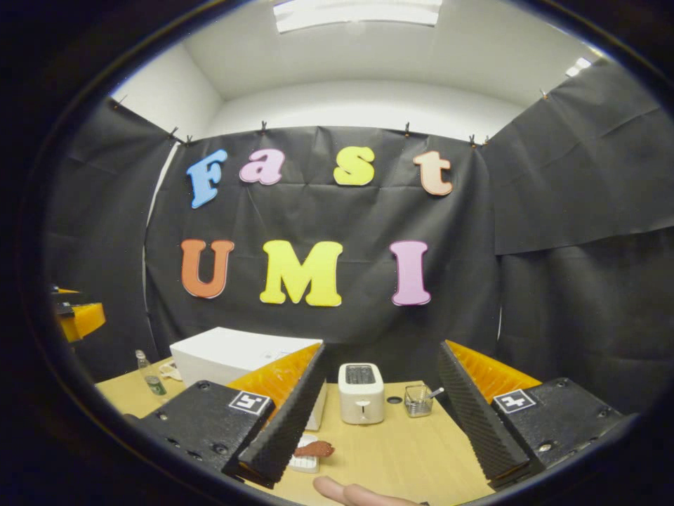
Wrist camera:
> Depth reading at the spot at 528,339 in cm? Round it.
57 cm
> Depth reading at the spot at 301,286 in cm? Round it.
93 cm
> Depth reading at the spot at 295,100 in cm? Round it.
119 cm
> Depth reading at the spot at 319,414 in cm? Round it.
49 cm
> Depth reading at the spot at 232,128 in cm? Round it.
116 cm
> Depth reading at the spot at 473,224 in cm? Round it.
89 cm
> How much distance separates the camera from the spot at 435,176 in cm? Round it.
94 cm
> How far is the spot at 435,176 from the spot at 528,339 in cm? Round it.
93 cm
